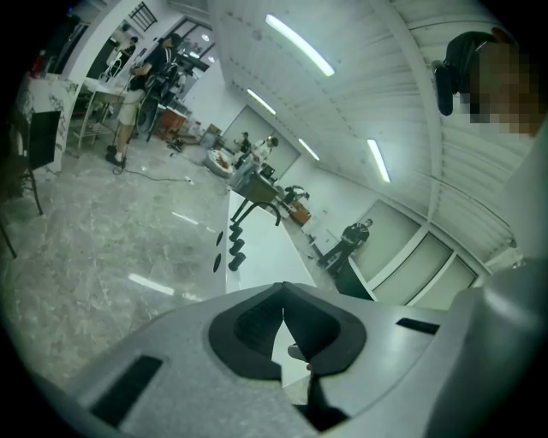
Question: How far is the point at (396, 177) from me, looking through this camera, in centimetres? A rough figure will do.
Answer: approx. 233 cm

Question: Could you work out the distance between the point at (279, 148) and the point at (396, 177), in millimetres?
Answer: approx. 4593 mm

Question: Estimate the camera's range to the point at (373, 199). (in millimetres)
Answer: approx. 3529 mm

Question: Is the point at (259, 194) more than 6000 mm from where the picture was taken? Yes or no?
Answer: no

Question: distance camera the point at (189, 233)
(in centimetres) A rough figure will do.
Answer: approx. 118 cm

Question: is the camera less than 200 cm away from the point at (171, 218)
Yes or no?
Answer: yes

